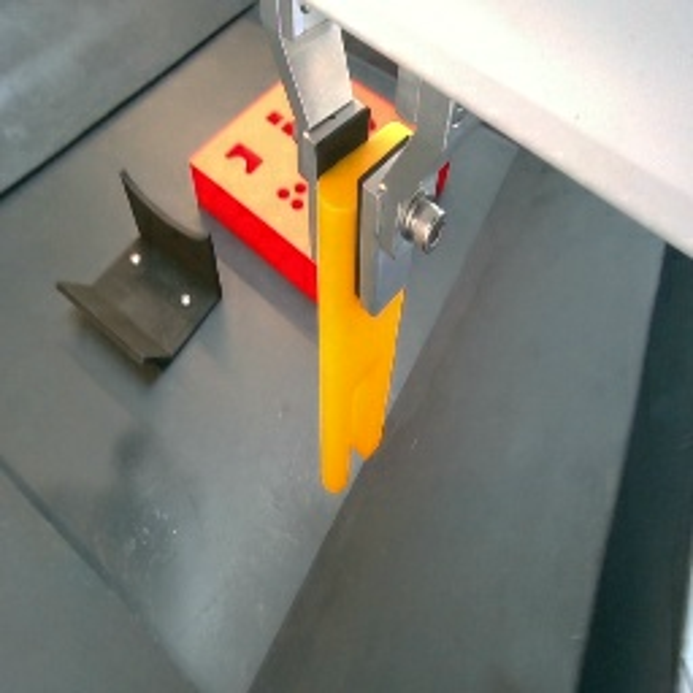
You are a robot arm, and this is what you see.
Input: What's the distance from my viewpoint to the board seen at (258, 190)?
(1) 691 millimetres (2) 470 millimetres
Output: 2
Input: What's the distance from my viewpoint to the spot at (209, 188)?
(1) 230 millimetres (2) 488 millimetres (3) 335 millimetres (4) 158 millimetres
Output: 2
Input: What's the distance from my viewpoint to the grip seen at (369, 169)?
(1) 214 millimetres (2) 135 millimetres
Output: 2
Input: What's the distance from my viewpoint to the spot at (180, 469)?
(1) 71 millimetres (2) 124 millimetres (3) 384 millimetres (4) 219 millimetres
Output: 3
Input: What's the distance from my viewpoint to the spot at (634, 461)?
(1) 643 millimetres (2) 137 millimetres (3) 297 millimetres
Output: 3
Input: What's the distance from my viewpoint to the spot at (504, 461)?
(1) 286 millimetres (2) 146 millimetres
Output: 1
